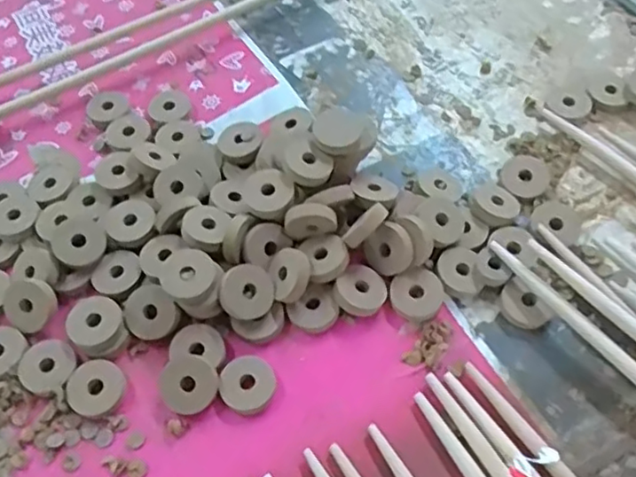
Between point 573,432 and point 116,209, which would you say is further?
point 116,209

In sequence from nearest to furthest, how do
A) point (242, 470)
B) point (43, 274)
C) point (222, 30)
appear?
1. point (242, 470)
2. point (43, 274)
3. point (222, 30)

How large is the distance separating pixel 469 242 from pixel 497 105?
143mm

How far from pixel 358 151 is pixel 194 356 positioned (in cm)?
18.0

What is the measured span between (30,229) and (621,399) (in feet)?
1.334

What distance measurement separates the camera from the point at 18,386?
1.307ft

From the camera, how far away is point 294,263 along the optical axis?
0.417m

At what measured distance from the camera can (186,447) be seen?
38.4 cm

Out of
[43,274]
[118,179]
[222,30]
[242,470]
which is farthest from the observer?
[222,30]

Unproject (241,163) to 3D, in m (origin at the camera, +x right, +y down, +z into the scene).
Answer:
(-0.057, -0.056, 0.479)

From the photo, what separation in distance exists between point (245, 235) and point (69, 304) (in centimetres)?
12.7

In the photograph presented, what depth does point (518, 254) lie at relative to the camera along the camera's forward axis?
0.440 metres

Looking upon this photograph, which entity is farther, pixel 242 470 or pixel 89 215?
pixel 89 215

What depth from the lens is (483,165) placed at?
492mm

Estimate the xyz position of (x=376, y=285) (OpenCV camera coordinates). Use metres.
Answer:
(0.039, 0.031, 0.424)

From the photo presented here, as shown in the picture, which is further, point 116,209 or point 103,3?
point 103,3

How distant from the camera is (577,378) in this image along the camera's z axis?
0.402 meters

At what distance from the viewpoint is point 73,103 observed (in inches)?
20.93

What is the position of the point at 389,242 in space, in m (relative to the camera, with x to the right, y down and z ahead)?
(0.048, 0.003, 0.426)

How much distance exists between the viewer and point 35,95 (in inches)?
20.78

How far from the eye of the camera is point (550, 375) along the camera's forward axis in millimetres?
404

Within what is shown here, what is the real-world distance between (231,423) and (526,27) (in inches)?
16.73

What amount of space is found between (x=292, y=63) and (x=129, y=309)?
0.263m
